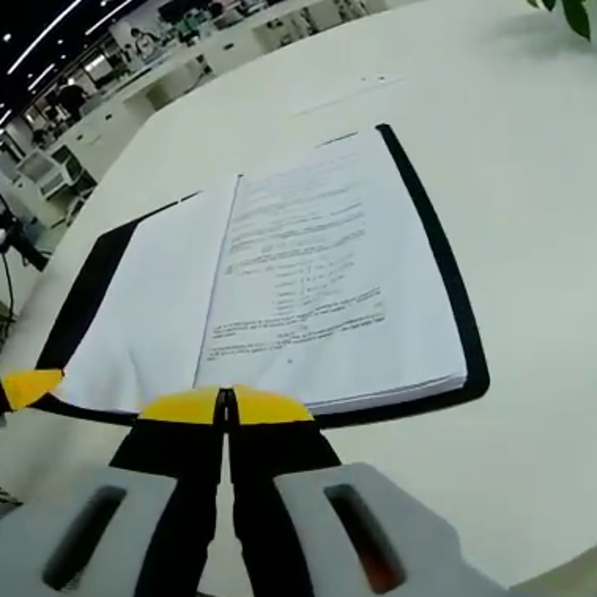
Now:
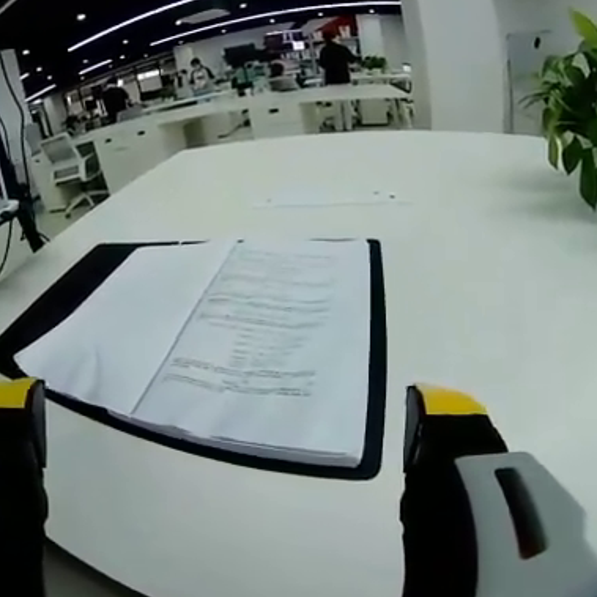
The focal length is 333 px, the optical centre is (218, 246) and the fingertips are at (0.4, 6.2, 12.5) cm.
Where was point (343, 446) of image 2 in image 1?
[444, 369]
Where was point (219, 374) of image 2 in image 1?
[271, 328]
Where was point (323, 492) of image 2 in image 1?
[439, 426]
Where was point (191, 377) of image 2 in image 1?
[240, 344]
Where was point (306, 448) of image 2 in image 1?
[402, 384]
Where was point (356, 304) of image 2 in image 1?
[393, 195]
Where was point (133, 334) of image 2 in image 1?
[161, 318]
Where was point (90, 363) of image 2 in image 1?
[128, 368]
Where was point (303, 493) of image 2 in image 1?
[416, 439]
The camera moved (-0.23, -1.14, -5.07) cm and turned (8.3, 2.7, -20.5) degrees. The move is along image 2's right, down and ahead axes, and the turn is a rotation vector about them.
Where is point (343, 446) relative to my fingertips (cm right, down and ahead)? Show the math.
In image 1: (444, 369)
Lens distortion: significant, but it mostly cancels in the depth
With the camera's turn undone = (444, 369) rotated by (-8.3, -2.7, 20.5) degrees = (371, 497)
Parallax in y = 497 - 446 = 51 px
Pixels from centre = 497 - 246 = 251 px
Depth = (focal length * move down - pixels from centre * move ahead) / parallax = (333 * (-1.14) - 251 * (-5.07)) / 51 = (-379.62 - (-1272.57)) / 51 = 892.95 / 51 = 17.5 cm
Right of the camera: about 8.0 cm
Down from the camera: about 12.9 cm
Offset = (right, down, depth) - fingertips = (8.0, 12.9, 17.5) - (0.4, 6.2, 12.5) = (7.6, 6.7, 5.0) cm
Between the fingers? no
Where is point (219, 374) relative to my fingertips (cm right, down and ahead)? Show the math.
In image 1: (271, 328)
Lens distortion: too large to triangulate
Depth by eye: about 27.2 cm
Right of the camera: about 0.1 cm
Down from the camera: about 11.0 cm
Offset = (right, down, depth) - fingertips = (0.1, 11.0, 27.2) - (0.4, 6.2, 12.5) = (-0.3, 4.8, 14.7) cm
Between the fingers? no
